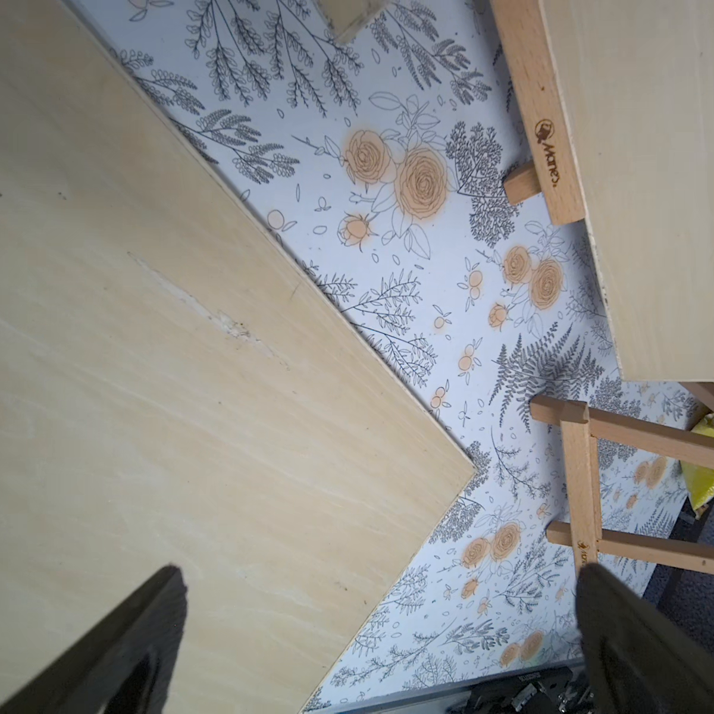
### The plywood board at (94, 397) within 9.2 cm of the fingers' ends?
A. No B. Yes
A. No

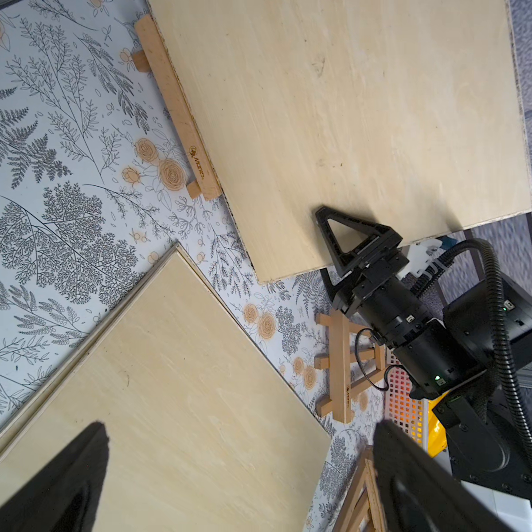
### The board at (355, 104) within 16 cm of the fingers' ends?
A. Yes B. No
B. No

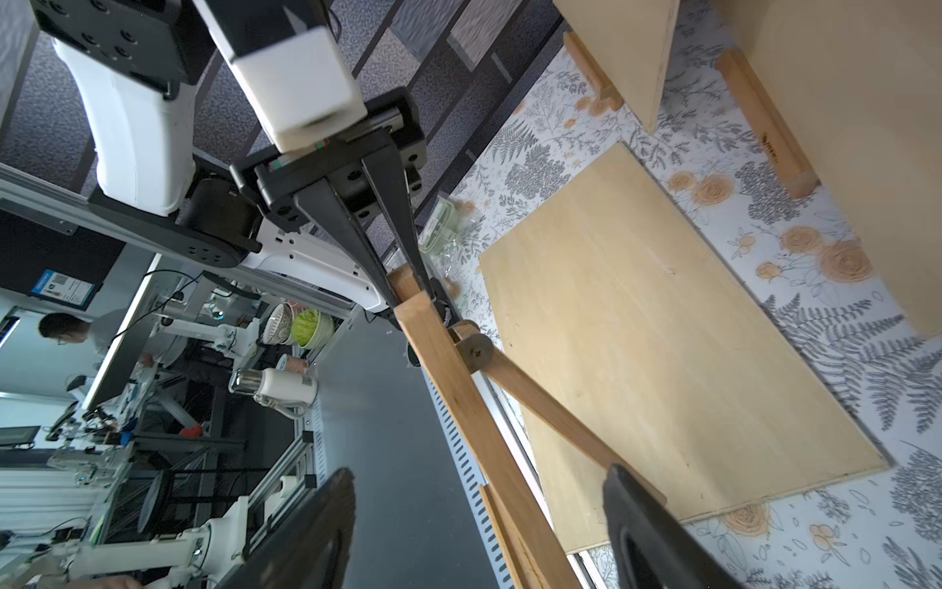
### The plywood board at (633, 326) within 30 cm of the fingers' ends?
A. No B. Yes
A. No

